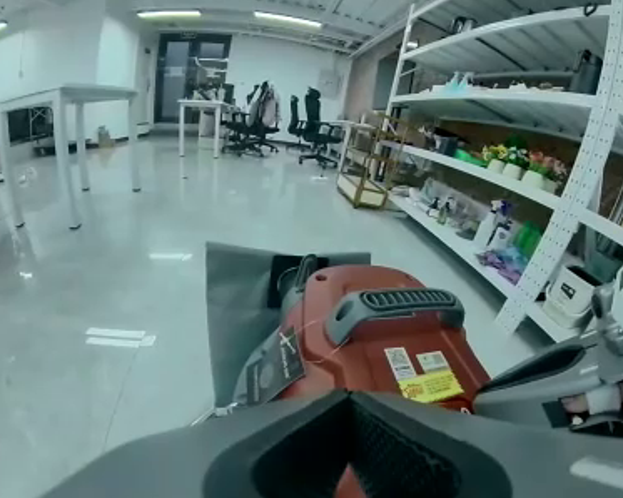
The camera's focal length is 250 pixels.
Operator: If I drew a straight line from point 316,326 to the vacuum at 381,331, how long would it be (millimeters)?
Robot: 59 millimeters
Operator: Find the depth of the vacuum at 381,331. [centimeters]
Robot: 21.3 centimeters
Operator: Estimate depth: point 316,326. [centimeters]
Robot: 21.9 centimeters
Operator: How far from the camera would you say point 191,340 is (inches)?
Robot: 27.3 inches
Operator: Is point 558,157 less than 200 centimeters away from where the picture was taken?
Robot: yes
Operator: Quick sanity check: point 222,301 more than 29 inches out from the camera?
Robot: no
